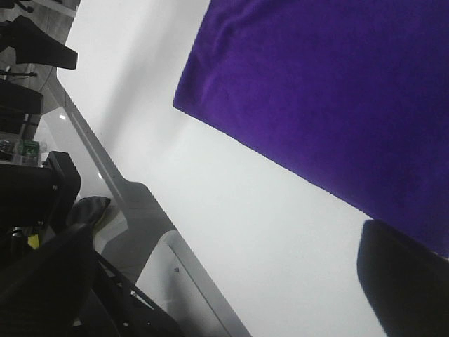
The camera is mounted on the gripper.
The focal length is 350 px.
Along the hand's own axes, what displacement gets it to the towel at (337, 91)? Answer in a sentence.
For the jaws to reach the towel at (337, 91), they need to travel 8.8 cm to the right, 2.3 cm up and 16.2 cm forward.
